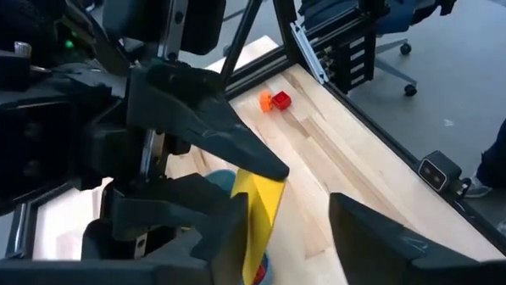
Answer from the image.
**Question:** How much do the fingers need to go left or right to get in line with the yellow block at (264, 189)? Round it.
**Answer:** left by 1 centimeter

